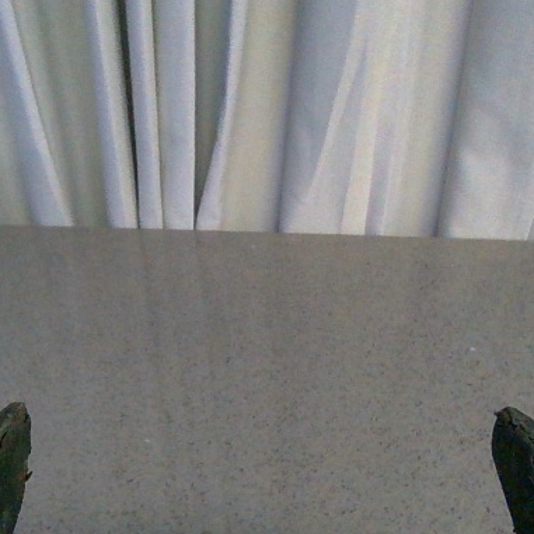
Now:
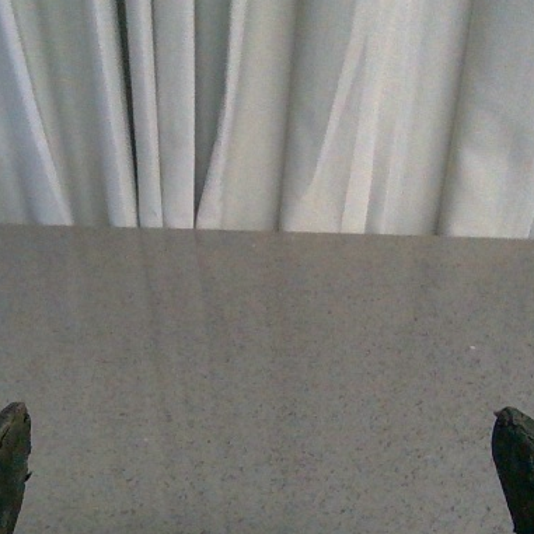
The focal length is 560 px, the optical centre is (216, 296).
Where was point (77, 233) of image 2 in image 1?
[78, 234]
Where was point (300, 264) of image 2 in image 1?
[300, 265]
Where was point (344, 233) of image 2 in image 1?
[343, 234]
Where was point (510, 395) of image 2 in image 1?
[510, 397]
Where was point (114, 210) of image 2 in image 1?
[114, 211]
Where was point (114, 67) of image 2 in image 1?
[114, 69]
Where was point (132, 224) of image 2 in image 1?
[132, 226]
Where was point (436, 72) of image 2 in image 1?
[436, 73]
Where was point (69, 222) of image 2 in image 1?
[69, 223]
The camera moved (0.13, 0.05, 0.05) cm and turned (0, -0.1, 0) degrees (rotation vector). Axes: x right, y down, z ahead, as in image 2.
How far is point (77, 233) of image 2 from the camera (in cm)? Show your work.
In image 1: (78, 234)
Lens distortion: small
Without the rotation = (78, 234) rotated by (0, 0.1, 0) degrees = (79, 234)
Shift in x = 79 - 77 = 2 px, too small to triangulate
Depth ≈ 69.5 cm
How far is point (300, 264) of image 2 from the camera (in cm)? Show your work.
In image 1: (300, 265)
Lens distortion: small
Without the rotation = (300, 265) rotated by (0, 0.1, 0) degrees = (301, 265)
Shift in x = 301 - 300 = 1 px, too small to triangulate
Depth ≈ 60.9 cm
